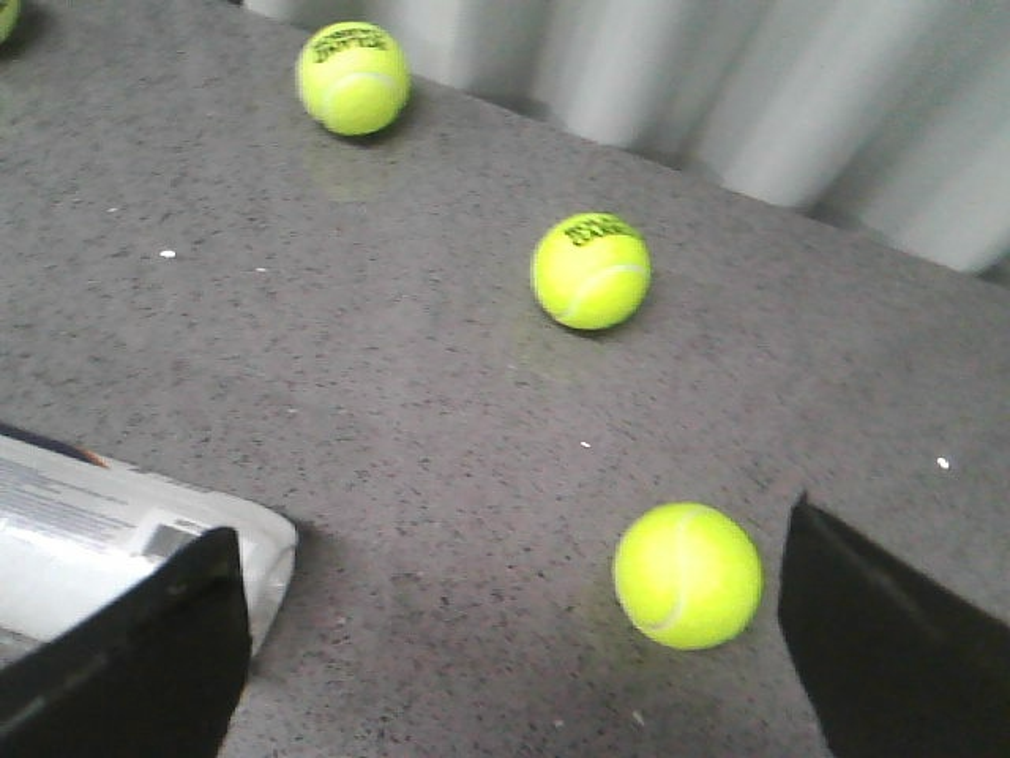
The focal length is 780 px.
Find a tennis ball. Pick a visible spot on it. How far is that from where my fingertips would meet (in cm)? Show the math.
Where the fingertips would meet: pixel (519, 574), depth: about 11.7 cm
Tennis ball: pixel (685, 561), depth: about 34.7 cm
Ahead = object depth - fingertip depth = 34.7 - 11.7 = 23.0 cm
Right of the fingertips: about 8.0 cm
Down from the fingertips: about 5.7 cm
Straight-line distance = sqrt(ahead^2 + right^2 + down^2) = sqrt(23.0^2 + 8.0^2 + 5.7^2) = 25.0 cm
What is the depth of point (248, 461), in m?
0.40
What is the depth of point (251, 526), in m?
0.32
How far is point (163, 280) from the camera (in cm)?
44.6
